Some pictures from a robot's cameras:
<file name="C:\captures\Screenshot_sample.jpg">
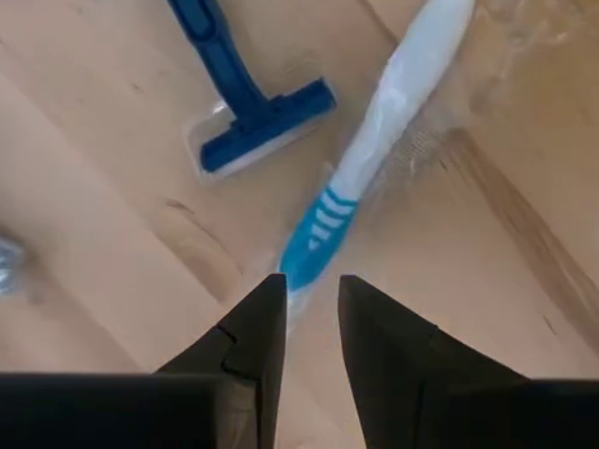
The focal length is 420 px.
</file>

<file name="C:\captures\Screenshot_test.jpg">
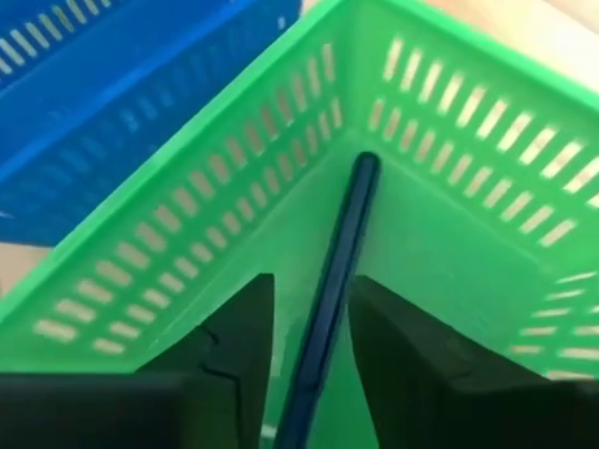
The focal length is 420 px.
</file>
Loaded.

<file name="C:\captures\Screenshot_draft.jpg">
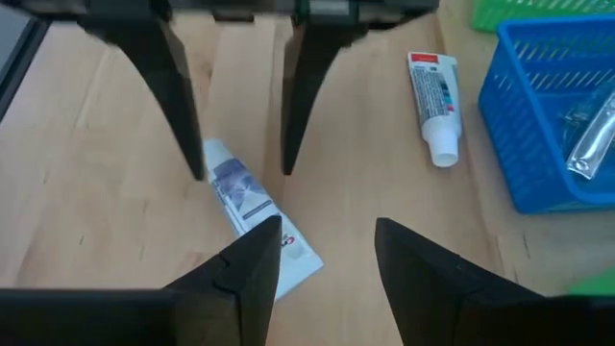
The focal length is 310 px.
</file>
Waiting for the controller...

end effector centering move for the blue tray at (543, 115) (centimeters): right 10.7; up 3.0
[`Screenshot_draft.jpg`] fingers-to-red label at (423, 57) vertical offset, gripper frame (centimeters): up 5.6
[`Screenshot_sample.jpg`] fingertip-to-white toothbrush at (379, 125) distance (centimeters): 4.5
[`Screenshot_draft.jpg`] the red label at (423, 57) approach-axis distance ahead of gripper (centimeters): 16.2
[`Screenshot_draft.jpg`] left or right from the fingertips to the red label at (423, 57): right
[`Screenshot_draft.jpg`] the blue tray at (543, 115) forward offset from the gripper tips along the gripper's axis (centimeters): 5.7
